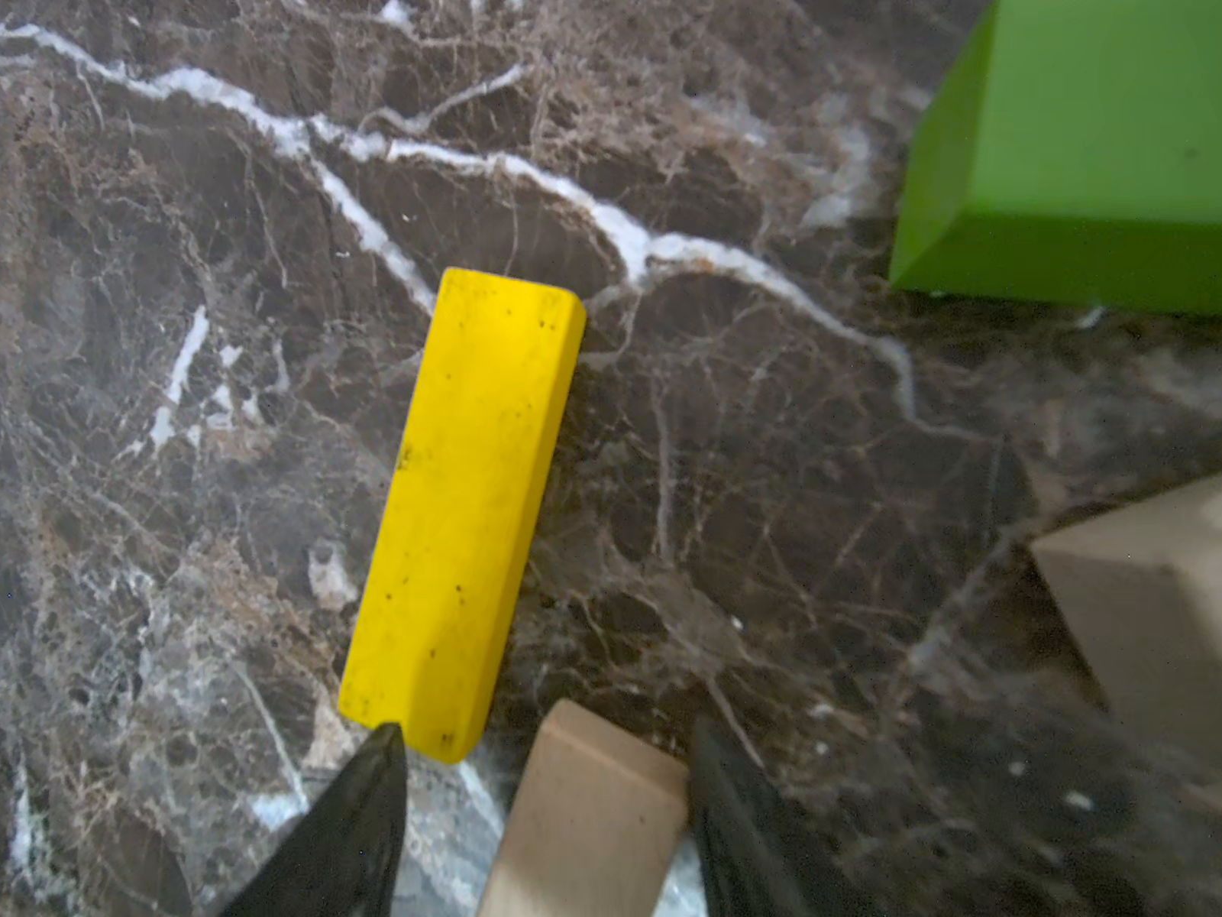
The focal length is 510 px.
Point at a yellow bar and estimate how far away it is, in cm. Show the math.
Pixel: (500, 351)
Edges: (388, 497), (532, 533)
Apparent size = sqrt((532 - 388)**2 + (533 - 497)**2) = 148 px
Physical size ~ 3.1 cm
Distance from the camera = focal length * physical size / apparent size = 510 * 3.1 / 148 = 10.7 cm
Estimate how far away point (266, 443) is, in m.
0.135
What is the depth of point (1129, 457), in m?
0.086
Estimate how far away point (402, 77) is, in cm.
13.0
